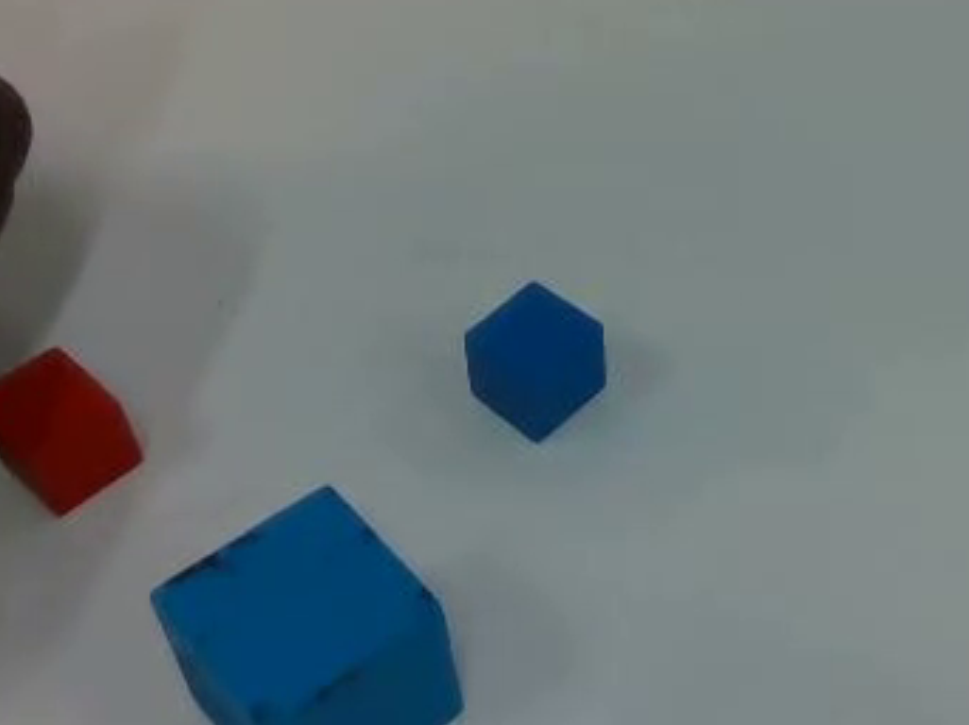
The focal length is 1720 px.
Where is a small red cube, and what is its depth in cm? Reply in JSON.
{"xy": [58, 429], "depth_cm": 46.5}
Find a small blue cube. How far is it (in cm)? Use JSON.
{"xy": [534, 361], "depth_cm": 48.2}
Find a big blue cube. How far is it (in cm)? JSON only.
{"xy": [307, 652], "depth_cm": 39.4}
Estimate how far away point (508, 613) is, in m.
0.460
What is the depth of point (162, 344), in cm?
52.1
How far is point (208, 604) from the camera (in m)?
0.403
